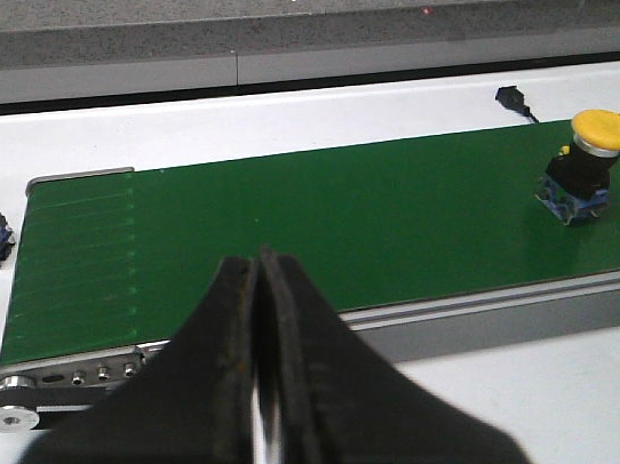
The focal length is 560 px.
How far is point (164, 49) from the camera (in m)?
0.576
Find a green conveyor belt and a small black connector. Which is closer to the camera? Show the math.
Green conveyor belt: at (428, 217), depth ≈ 39.4 cm
Small black connector: at (509, 97), depth ≈ 60.1 cm
Depths: 39.4 < 60.1
Answer: green conveyor belt
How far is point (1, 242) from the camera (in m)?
0.446
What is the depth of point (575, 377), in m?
0.379
